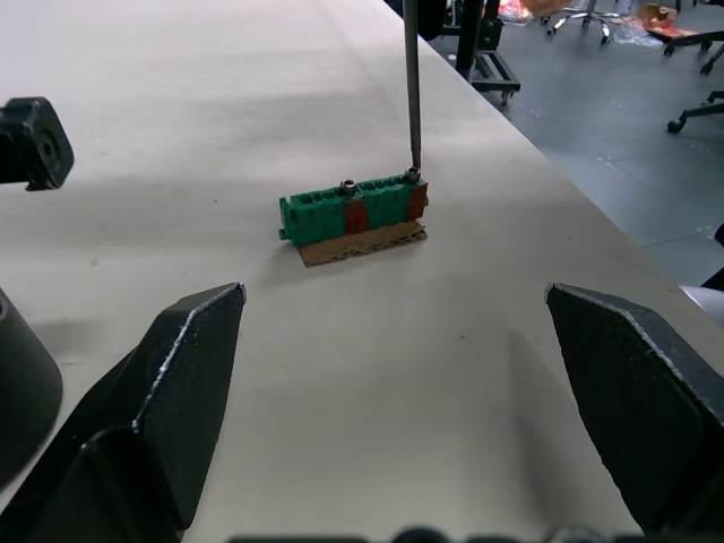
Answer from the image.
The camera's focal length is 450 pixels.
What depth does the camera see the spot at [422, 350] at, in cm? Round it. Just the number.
12
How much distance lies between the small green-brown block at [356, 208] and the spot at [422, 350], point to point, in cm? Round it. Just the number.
5
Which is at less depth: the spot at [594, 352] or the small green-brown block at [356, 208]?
spot at [594, 352]
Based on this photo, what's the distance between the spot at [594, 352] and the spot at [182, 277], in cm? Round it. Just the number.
12
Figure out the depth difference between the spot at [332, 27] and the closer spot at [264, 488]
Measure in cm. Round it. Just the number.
28
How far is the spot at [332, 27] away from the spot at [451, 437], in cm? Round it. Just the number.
37
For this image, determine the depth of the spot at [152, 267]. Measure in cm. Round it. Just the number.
15
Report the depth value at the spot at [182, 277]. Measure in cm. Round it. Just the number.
14
